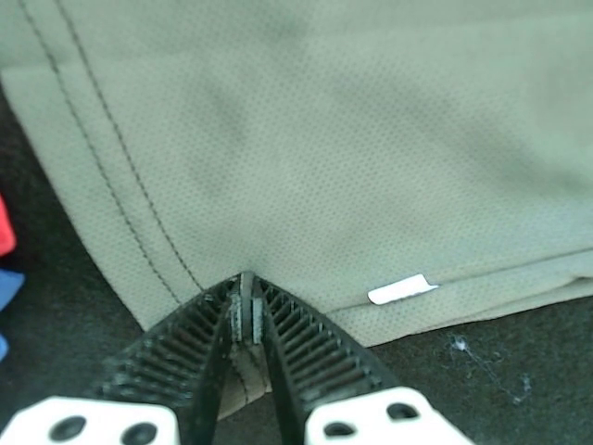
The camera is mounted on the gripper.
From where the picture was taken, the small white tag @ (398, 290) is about 5.8 inches away.
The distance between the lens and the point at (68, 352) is 5.2 inches.
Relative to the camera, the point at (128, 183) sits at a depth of 5.3 inches.
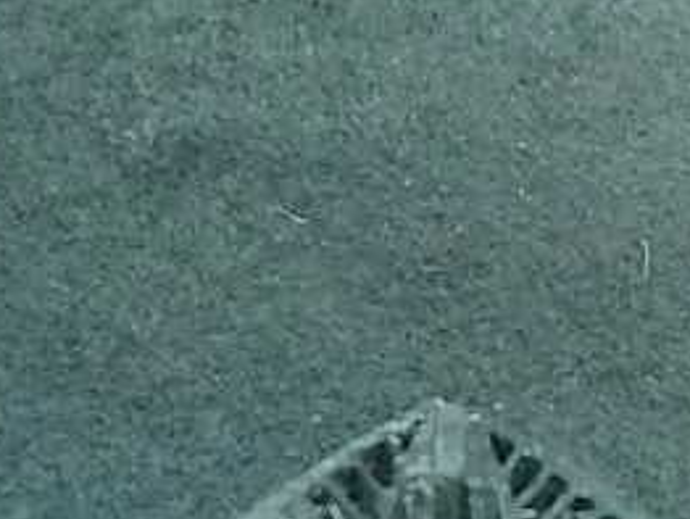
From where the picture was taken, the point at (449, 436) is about 4.8 inches away.
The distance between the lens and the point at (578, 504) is 4.3 inches.
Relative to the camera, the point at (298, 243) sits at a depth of 5.9 inches.
